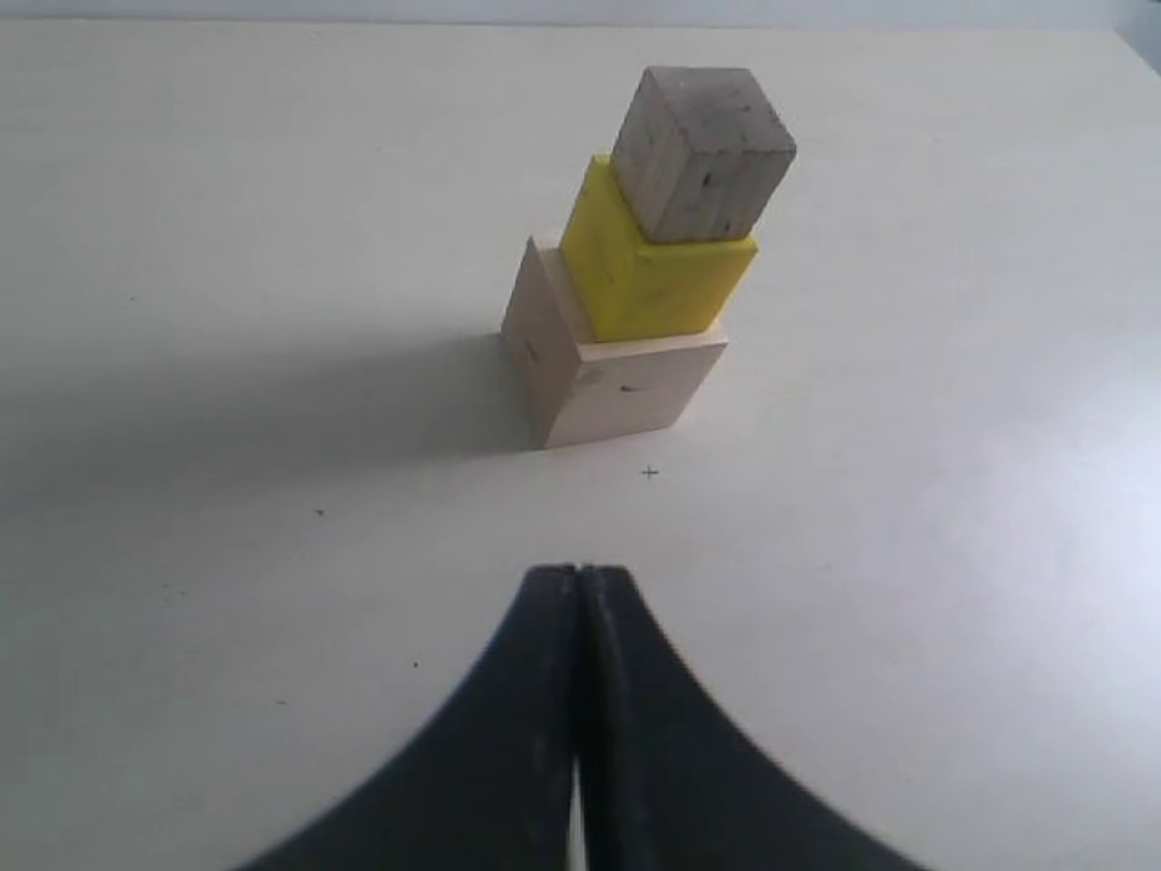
Prompt: Is the top cube at pixel (702,153)'s width under 20 cm? Answer yes or no.
Response: Yes.

Prompt: depth of the top cube at pixel (702,153)
Answer in cm. Tell me briefly.
Response: Depth: 33 cm.

Prompt: Range to the yellow cube at pixel (643,289)? Answer in cm. Tell me briefly.
Response: Its depth is about 38 cm.

